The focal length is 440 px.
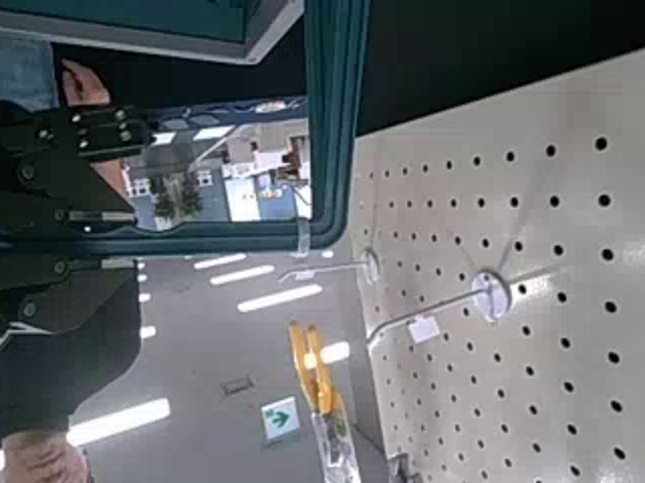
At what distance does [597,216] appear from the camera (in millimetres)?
232

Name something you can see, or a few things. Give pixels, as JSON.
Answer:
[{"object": "handle strip", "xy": [337, 121]}]

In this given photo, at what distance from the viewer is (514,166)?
0.275 meters

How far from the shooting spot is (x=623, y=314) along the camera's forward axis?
0.753ft

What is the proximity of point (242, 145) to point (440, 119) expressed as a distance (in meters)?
5.930

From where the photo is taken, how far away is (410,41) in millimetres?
380

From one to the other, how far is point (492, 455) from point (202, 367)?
12.887 feet

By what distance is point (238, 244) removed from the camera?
0.391 ft

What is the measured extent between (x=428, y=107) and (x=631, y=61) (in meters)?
0.182

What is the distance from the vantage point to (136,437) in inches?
130.85

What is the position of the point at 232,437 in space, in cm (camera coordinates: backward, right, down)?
(-334.7, -69.7, 153.0)

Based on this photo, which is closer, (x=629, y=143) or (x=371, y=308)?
(x=629, y=143)

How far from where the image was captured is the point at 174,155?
18.745ft

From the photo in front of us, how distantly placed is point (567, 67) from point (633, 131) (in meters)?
0.070

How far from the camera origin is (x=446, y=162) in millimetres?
331

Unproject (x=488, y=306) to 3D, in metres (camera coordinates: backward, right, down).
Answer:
(-0.315, 0.119, 0.047)

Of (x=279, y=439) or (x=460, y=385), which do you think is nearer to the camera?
(x=460, y=385)

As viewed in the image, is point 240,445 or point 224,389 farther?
point 224,389
